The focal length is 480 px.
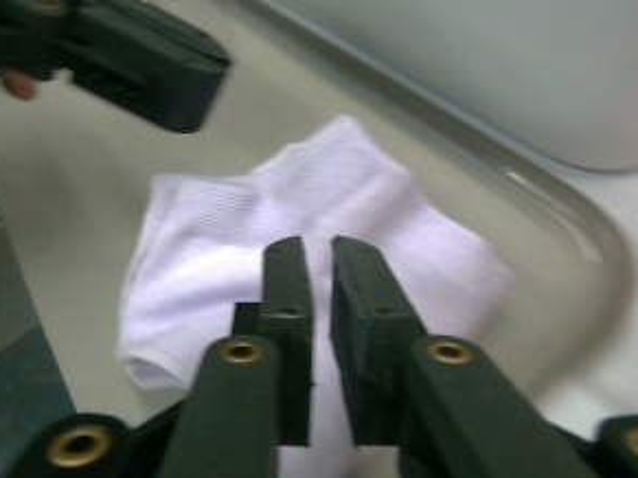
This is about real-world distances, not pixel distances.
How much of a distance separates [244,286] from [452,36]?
11.6cm

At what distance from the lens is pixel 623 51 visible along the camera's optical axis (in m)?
0.132

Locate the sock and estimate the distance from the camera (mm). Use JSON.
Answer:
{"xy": [242, 235], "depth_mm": 148}

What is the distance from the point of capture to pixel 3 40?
105 mm

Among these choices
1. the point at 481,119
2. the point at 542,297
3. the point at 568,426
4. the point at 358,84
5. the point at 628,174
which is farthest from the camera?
the point at 358,84

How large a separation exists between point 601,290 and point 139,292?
0.446 feet

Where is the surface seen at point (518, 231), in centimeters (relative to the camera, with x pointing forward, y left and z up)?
(16.1, -6.5, 0.2)

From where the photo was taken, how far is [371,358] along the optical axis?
0.241 ft

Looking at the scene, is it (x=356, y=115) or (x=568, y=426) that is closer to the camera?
(x=568, y=426)

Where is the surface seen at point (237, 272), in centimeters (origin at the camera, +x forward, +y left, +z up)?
(13.9, 2.4, -1.0)

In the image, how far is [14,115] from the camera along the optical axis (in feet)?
0.816

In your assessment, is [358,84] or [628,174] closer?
[628,174]

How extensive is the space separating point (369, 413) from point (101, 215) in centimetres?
15.9

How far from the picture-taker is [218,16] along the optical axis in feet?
0.892

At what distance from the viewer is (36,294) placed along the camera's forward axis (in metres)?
0.175

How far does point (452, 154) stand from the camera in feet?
0.606

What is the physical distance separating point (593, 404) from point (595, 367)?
0.011 m

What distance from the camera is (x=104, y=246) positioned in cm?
18.4
